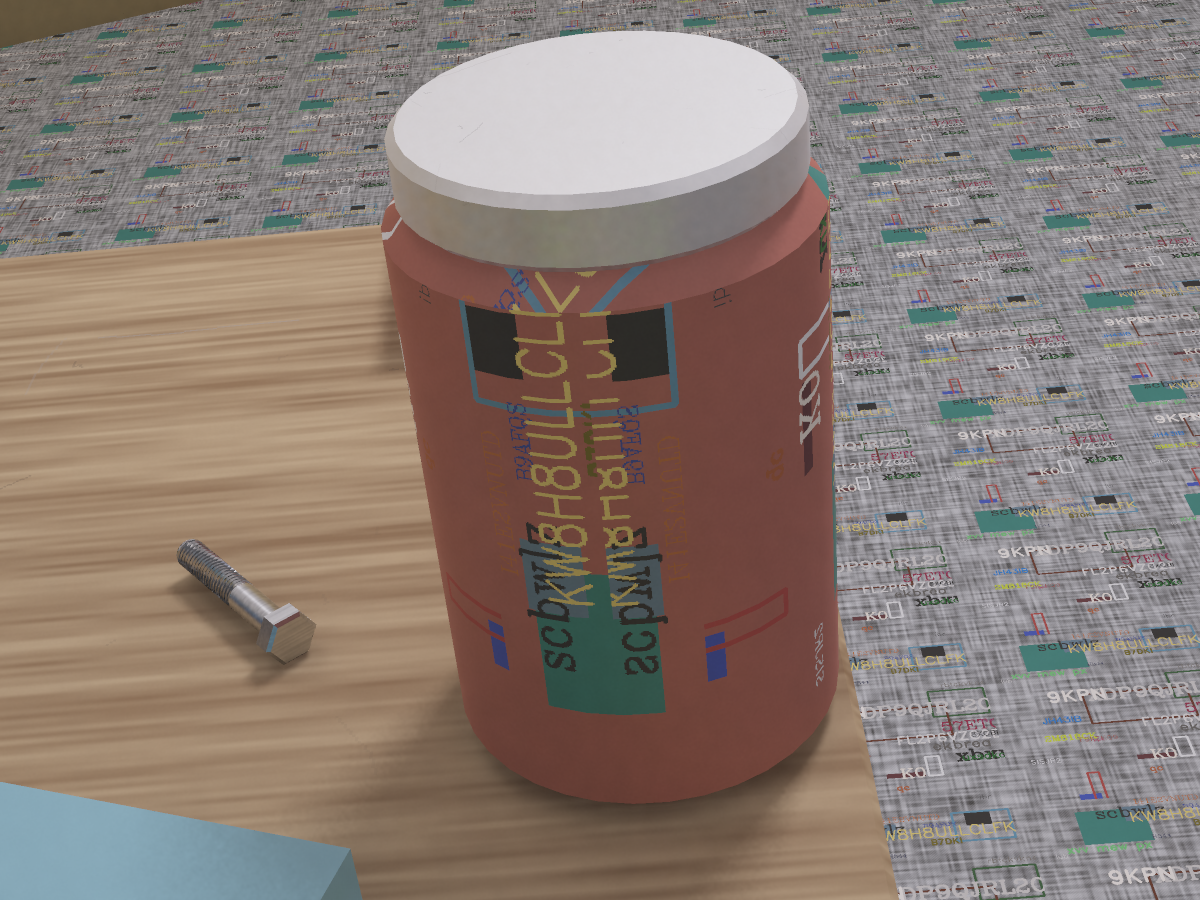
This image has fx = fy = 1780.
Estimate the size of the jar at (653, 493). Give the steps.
Actual size ≈ 15.9 cm
Opposite edges: (574, 35), (706, 793)
Apparent size = sqrt((706 - 574)^2 + (793 - 35)^2) = 769 px
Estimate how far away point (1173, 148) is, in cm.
267.0
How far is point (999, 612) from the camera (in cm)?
181.5
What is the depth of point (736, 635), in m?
0.354
